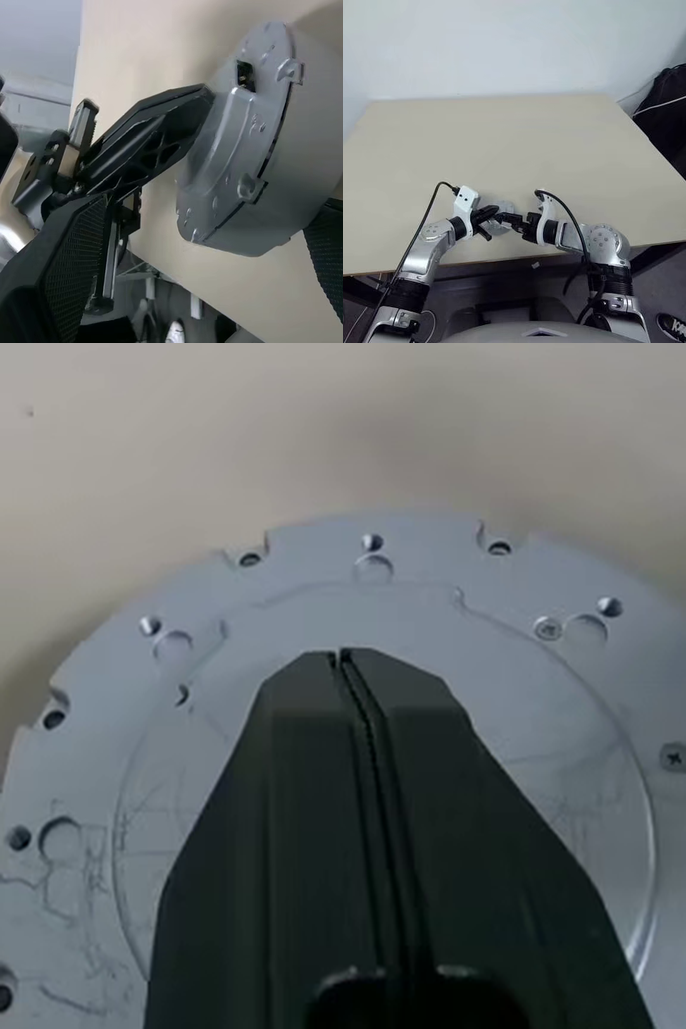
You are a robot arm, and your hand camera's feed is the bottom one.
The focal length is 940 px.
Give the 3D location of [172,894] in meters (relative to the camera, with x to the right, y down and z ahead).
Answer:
(-0.012, 0.015, 0.067)

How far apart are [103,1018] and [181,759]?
0.030 meters

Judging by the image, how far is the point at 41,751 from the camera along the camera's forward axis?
0.369 ft

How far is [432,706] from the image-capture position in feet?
0.262

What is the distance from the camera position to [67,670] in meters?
0.119

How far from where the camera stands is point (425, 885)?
2.48 inches

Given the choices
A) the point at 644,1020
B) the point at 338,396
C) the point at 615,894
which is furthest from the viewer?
the point at 338,396

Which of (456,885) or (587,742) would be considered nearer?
(456,885)

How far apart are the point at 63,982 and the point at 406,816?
0.166ft

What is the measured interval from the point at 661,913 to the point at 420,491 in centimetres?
10.5

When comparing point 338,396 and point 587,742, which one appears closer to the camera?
point 587,742

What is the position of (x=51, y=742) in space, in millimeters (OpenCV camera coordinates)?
(-36, 7, 113)

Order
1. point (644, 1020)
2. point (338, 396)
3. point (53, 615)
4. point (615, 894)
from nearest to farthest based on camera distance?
point (644, 1020) < point (615, 894) < point (53, 615) < point (338, 396)

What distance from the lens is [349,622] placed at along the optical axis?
124 millimetres

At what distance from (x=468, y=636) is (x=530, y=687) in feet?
0.034

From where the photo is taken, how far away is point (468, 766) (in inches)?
2.86

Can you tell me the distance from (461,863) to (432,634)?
6.2 centimetres

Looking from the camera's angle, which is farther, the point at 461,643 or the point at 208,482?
the point at 208,482

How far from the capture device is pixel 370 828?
6.7 cm

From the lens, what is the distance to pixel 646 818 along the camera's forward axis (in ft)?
0.369

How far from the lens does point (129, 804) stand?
10.9 centimetres

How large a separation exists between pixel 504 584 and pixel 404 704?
5.4cm

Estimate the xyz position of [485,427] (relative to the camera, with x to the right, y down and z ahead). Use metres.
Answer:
(0.031, -0.057, 0.205)
